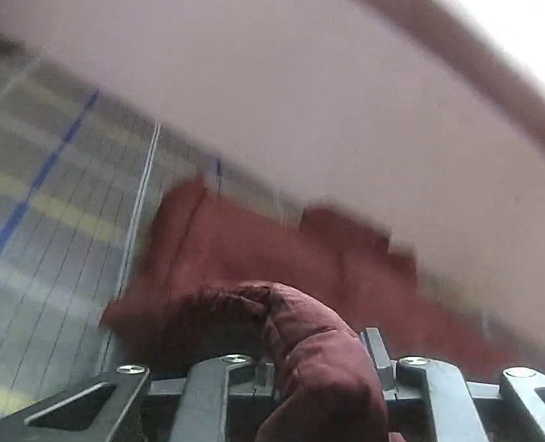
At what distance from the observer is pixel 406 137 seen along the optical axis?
2.502 ft

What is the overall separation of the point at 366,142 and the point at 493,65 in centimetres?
27.2

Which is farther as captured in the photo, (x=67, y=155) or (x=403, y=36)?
(x=403, y=36)

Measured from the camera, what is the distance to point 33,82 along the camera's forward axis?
644 mm

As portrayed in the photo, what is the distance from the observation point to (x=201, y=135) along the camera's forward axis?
73.7 centimetres

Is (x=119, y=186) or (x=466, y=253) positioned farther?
(x=466, y=253)

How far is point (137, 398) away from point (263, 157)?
685 millimetres

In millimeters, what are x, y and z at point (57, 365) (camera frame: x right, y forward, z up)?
(-154, 308, -100)

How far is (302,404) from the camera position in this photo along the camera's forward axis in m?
0.091

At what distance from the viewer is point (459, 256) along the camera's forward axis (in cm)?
88.2

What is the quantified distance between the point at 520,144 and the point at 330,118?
380mm

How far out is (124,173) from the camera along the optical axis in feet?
1.915

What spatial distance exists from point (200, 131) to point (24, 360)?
500mm

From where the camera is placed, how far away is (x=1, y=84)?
58.6 cm

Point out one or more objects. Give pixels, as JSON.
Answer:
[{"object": "puffy maroon jacket", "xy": [319, 363]}]

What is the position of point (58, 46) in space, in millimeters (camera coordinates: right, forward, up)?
(-332, 653, 261)

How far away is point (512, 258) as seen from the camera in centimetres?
92.6

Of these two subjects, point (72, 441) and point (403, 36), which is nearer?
point (72, 441)
